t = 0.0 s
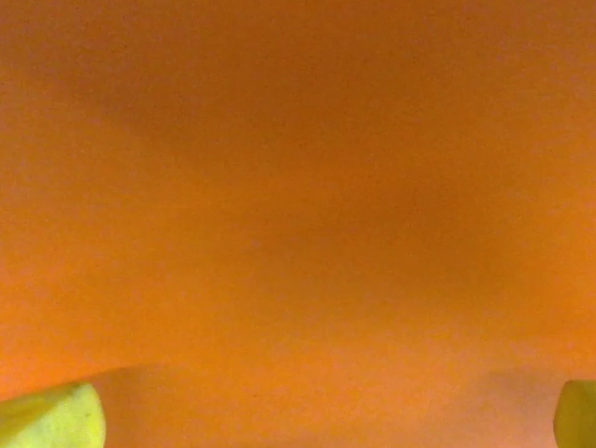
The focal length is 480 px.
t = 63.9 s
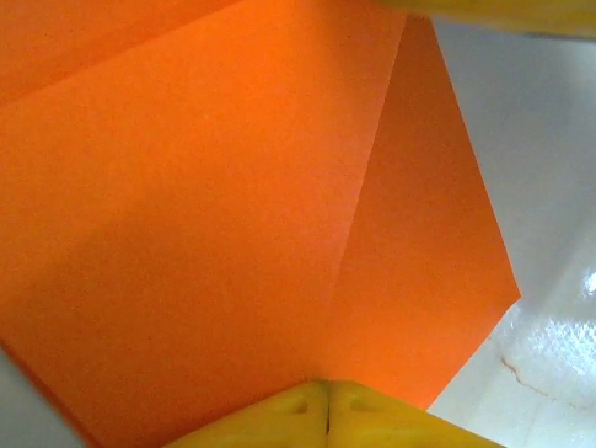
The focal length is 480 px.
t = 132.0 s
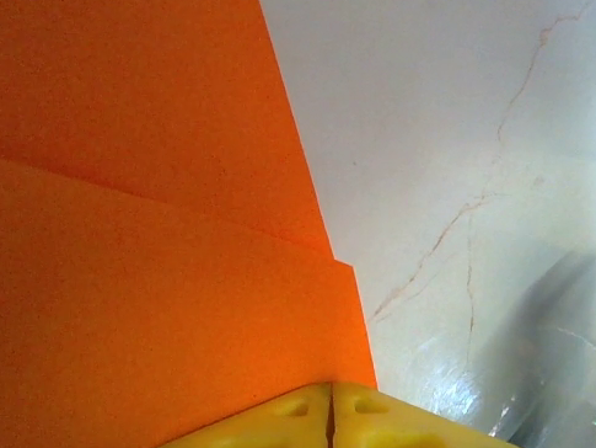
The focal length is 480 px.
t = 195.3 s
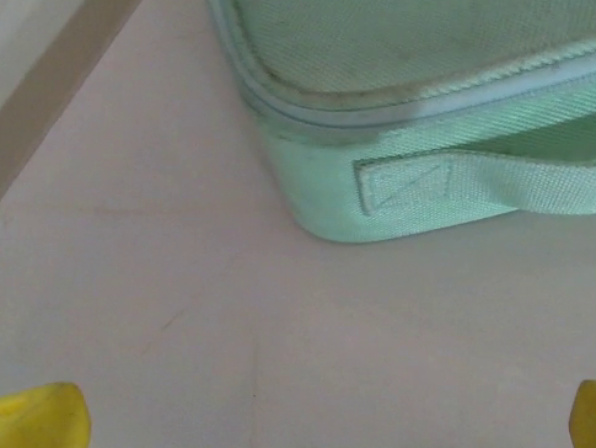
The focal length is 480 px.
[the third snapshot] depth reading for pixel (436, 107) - 9.6 cm
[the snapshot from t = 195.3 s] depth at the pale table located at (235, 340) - 20.3 cm
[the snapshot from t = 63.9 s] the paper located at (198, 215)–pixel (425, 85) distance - 5.8 cm
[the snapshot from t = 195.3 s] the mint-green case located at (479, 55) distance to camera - 12.6 cm
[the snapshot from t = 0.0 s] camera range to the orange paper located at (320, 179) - 9.6 cm
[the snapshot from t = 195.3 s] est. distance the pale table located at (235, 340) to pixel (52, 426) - 11.9 cm
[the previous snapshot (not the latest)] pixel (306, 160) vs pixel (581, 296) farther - pixel (581, 296)
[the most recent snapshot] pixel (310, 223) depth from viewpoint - 20.2 cm
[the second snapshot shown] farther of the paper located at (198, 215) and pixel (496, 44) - pixel (496, 44)
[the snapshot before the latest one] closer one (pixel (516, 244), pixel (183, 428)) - pixel (183, 428)
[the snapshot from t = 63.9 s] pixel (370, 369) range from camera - 10.0 cm
